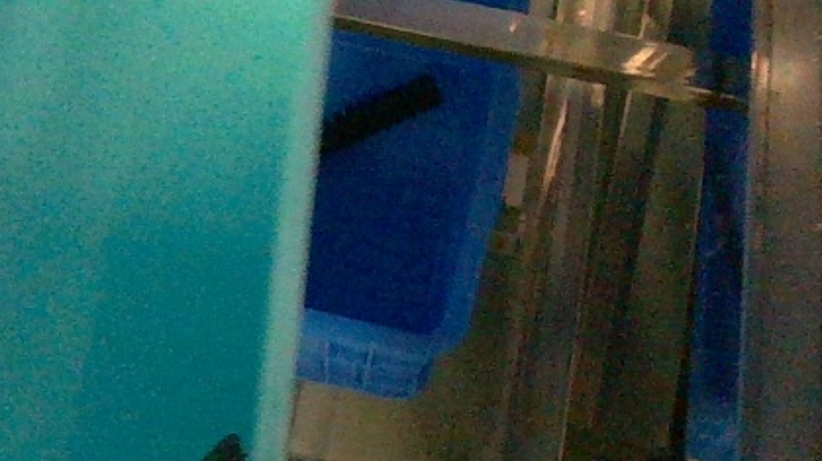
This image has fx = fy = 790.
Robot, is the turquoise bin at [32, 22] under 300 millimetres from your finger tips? Yes
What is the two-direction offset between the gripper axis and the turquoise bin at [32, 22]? 94 millimetres to the left; 30 millimetres up
